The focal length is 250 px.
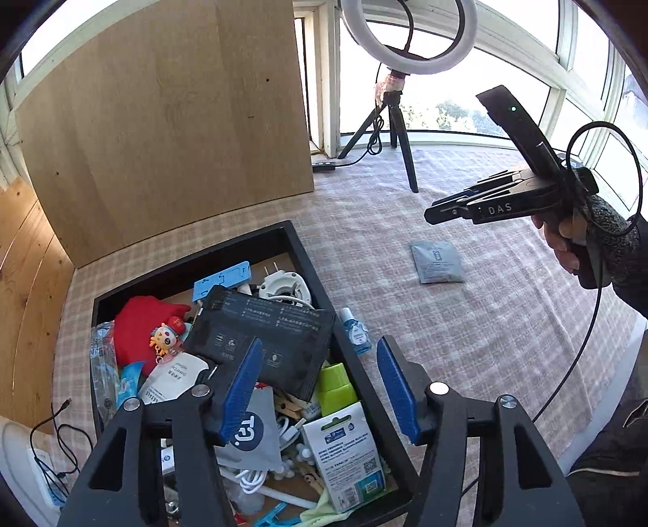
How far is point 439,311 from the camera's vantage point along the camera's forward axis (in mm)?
283

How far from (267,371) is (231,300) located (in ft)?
0.262

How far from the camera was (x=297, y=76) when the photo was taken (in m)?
0.277

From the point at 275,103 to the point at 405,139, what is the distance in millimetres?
226

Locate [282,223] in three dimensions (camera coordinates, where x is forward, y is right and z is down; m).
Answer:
(0.309, -0.047, -0.064)

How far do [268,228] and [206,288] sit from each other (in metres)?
0.107

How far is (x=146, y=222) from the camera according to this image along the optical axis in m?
0.355

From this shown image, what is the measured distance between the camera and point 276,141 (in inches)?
13.39

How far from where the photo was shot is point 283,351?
0.642 ft

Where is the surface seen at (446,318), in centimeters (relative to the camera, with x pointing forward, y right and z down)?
(27.6, 15.7, 5.4)

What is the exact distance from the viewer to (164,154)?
0.294 meters

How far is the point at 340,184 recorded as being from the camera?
1.407 ft

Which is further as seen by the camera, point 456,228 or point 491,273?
point 456,228

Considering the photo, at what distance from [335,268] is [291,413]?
0.627 feet

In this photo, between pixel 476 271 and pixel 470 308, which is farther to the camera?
pixel 476 271

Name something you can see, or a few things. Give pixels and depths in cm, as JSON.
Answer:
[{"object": "black pouch", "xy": [263, 328], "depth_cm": 20.9}, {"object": "small blue bottle", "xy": [357, 330], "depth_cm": 25.7}, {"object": "black tray", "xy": [304, 261], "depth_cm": 27.3}, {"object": "flat grey sachet", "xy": [438, 262], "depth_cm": 31.5}]

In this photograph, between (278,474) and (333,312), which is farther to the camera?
(333,312)

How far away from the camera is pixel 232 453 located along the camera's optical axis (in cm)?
15.9
